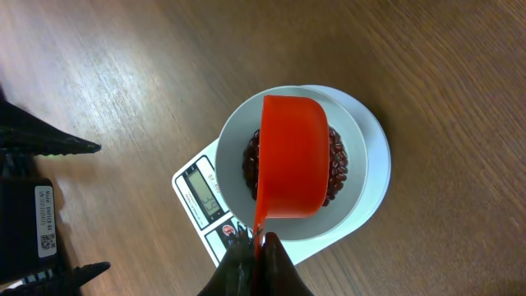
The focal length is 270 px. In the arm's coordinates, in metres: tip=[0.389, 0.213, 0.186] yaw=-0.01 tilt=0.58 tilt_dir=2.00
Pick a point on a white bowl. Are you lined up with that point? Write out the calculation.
White bowl: pixel (292, 229)
Spot straight below the gripper: (311, 197)
Error right in the image ≈ -0.009 m
Error up in the image ≈ -0.020 m
Image right, in the arm's axes = (cos(yaw), sin(yaw)) = (cos(-0.01), sin(-0.01)) = (1.000, -0.010)
Image up, in the arm's axes = (-sin(yaw), cos(yaw)) = (0.010, 1.000)
Move = error right × image right + error up × image up = -0.009 × (1.000, -0.010) + (-0.020) × (0.010, 1.000) = (-0.009, -0.020) m
New position = tip + move = (0.389, 0.213) + (-0.009, -0.020) = (0.380, 0.193) m
Distance to move = √((-0.009)² + (-0.020)²) = 0.022 m
Lined up (within 0.02 m)? 0.022 ≥ 0.02, so no
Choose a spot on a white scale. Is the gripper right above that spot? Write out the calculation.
White scale: pixel (194, 182)
Spot straight below the gripper: (311, 197)
Error right in the image ≈ -0.130 m
Error up in the image ≈ 0.015 m
Image right, in the arm's axes = (cos(yaw), sin(yaw)) = (cos(-0.01), sin(-0.01)) = (1.000, -0.010)
Image up, in the arm's axes = (-sin(yaw), cos(yaw)) = (0.010, 1.000)
Move = error right × image right + error up × image up = -0.130 × (1.000, -0.010) + 0.015 × (0.010, 1.000) = (-0.130, 0.016) m
New position = tip + move = (0.389, 0.213) + (-0.130, 0.016) = (0.259, 0.229) m
Distance to move = √((-0.130)² + 0.016²) = 0.131 m
Lined up (within 0.02 m)? 0.131 ≥ 0.02, so no
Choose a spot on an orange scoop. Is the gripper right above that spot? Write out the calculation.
Orange scoop: pixel (292, 179)
Spot straight below the gripper: (311, 197)
Error right in the image ≈ 0.012 m, after correcting for the viewing angle (in raw pixels, the point is left of the landing spot)
Error up in the image ≈ 0.024 m
Image right, in the arm's axes = (cos(yaw), sin(yaw)) = (cos(-0.01), sin(-0.01)) = (1.000, -0.010)
Image up, in the arm's axes = (-sin(yaw), cos(yaw)) = (0.010, 1.000)
Move = error right × image right + error up × image up = 0.012 × (1.000, -0.010) + 0.024 × (0.010, 1.000) = (0.012, 0.024) m
New position = tip + move = (0.389, 0.213) + (0.012, 0.024) = (0.401, 0.237) m
Distance to move = √(0.012² + 0.024²) = 0.027 m
Lined up (within 0.02 m)? 0.027 ≥ 0.02, so no
